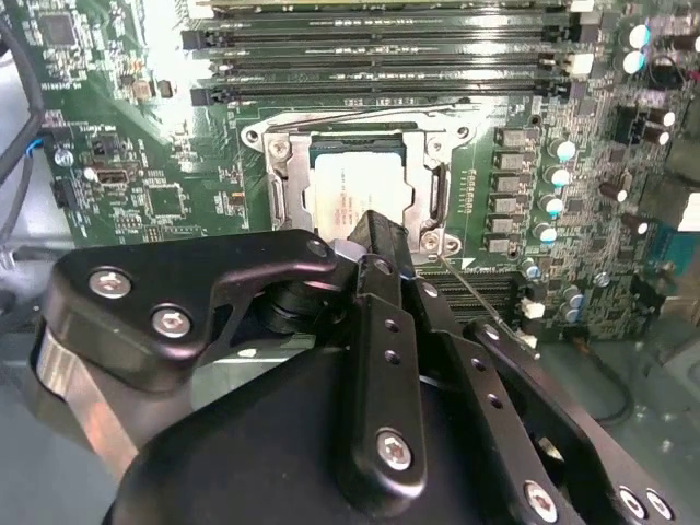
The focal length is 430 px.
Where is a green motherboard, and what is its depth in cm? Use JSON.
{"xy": [543, 106], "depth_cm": 19.2}
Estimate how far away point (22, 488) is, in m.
0.18
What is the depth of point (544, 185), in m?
0.21
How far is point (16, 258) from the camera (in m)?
0.24
